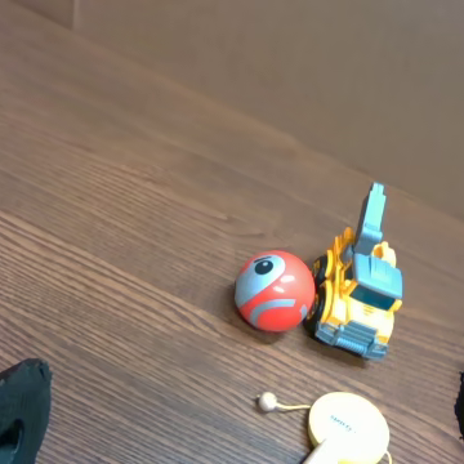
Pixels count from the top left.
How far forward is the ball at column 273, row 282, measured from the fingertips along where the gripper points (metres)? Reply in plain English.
The approach-axis offset between the TCP and the ball at column 273, row 282 is 0.168 m.
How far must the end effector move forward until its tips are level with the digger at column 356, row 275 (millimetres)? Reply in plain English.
The approach-axis offset between the TCP and the digger at column 356, row 275 is 189 mm.
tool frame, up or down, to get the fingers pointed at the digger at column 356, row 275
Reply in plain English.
For pointing at the digger at column 356, row 275, the required vertical shift in the gripper's frame is down.
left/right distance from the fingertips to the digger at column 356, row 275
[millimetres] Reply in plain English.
With respect to the gripper tips, the lateral displacement of the digger at column 356, row 275 is 72 mm right.
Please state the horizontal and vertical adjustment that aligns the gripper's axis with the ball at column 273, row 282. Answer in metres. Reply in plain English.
The alignment correction needed for the ball at column 273, row 282 in the tool frame is 0.011 m right and 0.082 m down.
